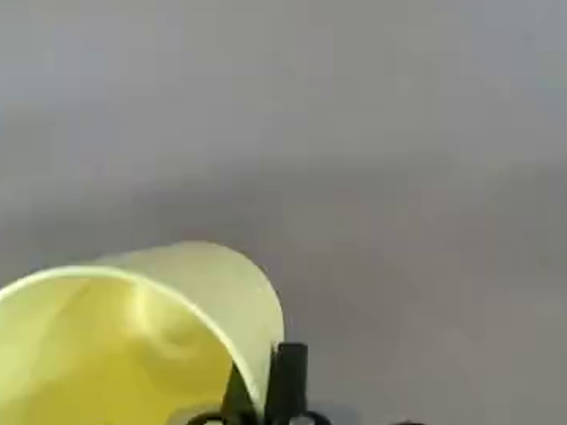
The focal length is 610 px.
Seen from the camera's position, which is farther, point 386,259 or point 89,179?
point 89,179

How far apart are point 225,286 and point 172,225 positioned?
26.2cm

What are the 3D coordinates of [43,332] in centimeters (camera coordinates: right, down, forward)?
(-6.6, 3.3, 17.5)

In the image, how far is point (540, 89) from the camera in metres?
0.338

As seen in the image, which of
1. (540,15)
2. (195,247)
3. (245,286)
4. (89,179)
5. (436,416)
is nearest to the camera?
(245,286)

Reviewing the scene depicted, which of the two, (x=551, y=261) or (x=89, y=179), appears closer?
(x=551, y=261)

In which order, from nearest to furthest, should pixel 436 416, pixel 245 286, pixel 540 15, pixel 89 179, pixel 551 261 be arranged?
pixel 245 286, pixel 540 15, pixel 551 261, pixel 436 416, pixel 89 179

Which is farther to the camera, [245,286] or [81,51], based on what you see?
[81,51]

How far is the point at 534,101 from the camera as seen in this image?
0.340 meters

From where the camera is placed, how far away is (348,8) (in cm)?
35.7

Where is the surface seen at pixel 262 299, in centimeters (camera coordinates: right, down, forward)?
(-0.6, 2.5, 18.0)

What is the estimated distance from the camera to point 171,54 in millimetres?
391

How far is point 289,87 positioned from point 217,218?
0.098m

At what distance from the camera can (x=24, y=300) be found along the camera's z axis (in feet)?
0.517

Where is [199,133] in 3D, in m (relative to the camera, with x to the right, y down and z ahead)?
(-0.054, -0.052, 0.397)

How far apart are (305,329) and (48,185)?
0.204 metres

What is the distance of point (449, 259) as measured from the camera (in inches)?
14.61

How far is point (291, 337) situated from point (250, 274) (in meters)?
0.229

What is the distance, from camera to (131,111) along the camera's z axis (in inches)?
15.99

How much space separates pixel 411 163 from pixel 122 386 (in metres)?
0.227

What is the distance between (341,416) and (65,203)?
0.775 ft

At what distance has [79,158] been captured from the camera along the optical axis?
0.423 metres

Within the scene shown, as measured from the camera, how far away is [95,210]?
42.7cm
